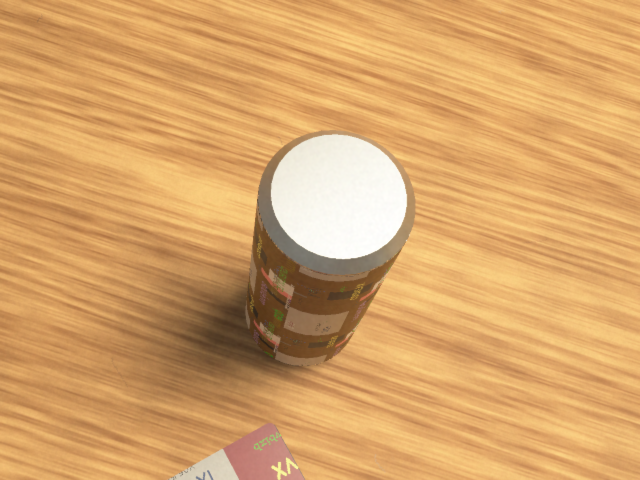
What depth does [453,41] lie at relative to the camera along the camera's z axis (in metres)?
0.462

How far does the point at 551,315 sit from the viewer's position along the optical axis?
0.406 m

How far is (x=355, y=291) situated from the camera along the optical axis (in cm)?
28.1

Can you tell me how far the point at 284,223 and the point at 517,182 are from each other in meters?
0.208

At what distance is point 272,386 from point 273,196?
5.45 inches

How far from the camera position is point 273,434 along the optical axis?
367 mm

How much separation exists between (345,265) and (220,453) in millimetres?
143

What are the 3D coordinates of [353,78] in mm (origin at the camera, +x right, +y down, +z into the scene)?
(18, -88, 445)

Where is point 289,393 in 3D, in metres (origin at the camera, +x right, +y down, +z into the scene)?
(-0.014, 0.071, 0.376)

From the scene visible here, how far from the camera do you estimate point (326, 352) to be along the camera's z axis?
360 millimetres

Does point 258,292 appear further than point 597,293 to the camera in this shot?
No

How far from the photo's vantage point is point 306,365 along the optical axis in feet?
1.233

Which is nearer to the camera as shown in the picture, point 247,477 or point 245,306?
point 247,477

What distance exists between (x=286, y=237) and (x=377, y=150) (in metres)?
0.045

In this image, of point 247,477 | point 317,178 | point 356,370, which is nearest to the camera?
point 317,178

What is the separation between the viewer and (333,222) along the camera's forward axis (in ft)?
0.865

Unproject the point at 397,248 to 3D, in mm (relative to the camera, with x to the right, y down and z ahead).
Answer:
(25, 3, 266)

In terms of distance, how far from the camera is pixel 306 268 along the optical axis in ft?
0.859

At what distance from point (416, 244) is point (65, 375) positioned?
0.179 m

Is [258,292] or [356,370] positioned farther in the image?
[356,370]

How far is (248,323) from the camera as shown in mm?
375

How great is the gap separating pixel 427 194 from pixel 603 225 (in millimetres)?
95

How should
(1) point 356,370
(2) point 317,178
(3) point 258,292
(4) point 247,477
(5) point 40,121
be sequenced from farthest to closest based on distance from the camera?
1. (5) point 40,121
2. (1) point 356,370
3. (4) point 247,477
4. (3) point 258,292
5. (2) point 317,178
